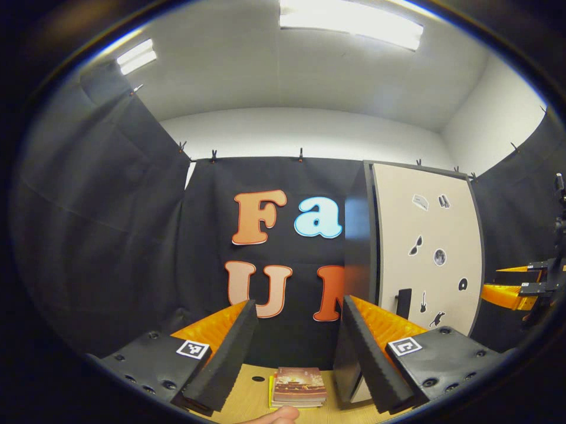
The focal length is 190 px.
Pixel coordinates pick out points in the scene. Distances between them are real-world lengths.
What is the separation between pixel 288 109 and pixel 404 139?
59.74 inches

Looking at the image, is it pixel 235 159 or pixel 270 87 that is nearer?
pixel 235 159

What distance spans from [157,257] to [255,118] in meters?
2.022

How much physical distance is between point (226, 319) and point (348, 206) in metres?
0.643

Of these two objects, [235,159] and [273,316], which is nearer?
[273,316]

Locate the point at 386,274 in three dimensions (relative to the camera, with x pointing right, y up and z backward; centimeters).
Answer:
(21.8, -15.3, -33.6)

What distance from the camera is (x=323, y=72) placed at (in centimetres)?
143.0

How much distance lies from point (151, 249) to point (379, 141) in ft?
7.629

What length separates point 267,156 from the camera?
107.1 centimetres

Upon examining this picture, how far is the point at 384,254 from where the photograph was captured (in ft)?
1.162

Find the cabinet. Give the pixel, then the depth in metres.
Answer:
(357, 247), 0.506 metres

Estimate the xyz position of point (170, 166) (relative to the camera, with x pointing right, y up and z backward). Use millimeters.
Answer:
(-638, 290, -898)

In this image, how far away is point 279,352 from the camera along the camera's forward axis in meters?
0.639

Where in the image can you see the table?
[252, 400]

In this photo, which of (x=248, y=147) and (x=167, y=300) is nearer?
(x=167, y=300)

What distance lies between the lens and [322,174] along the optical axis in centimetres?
96.4

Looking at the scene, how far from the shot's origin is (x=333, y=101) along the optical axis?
6.184 ft

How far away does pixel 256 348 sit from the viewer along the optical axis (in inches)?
26.07

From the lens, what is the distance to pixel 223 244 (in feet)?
2.834
